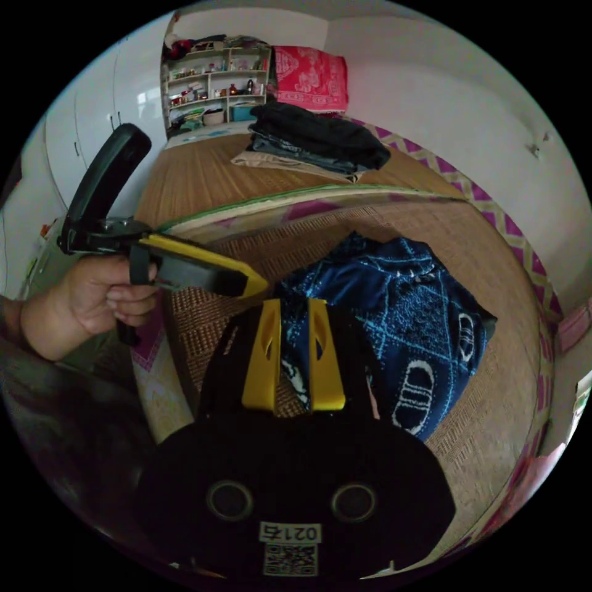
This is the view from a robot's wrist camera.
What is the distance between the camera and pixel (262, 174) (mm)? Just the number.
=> 464
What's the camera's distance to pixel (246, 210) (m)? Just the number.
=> 0.38
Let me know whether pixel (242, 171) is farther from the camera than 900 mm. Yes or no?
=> no
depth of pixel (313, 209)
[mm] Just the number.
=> 413
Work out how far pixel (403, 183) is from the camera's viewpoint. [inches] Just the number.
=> 25
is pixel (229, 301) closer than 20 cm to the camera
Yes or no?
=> no
